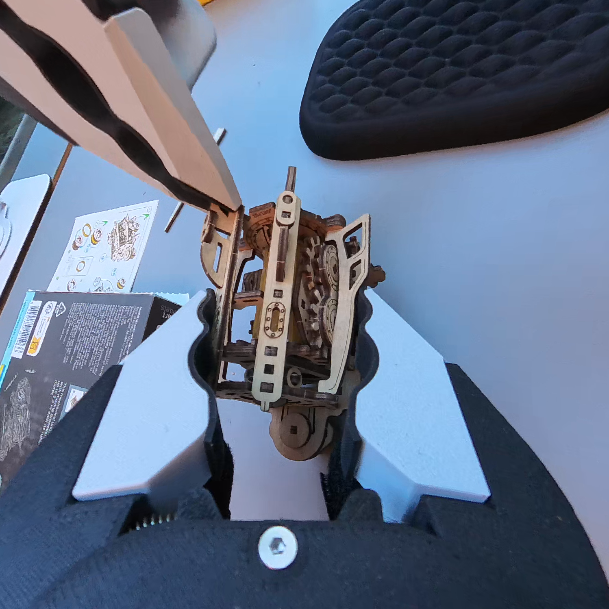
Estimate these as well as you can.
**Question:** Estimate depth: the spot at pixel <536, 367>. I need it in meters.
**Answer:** I'd say 0.141 meters.

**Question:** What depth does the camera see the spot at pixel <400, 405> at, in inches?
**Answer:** About 3.1 inches.

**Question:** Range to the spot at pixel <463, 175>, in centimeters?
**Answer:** About 18.4 centimeters.

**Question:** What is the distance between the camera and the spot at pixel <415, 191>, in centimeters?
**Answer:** Looks like 19.3 centimeters.

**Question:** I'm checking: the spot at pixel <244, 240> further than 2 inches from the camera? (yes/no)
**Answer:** yes

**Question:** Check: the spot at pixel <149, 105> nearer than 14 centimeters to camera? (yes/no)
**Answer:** yes

